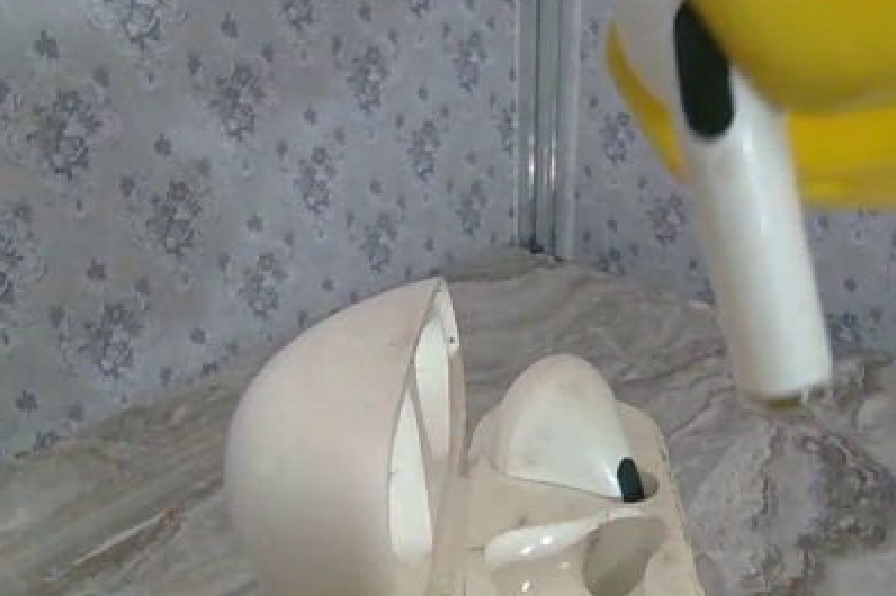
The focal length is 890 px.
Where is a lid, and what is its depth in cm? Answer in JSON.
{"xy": [347, 432], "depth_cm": 6.4}
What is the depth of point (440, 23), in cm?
70.6
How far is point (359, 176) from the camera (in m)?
0.682
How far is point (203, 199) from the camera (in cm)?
57.8
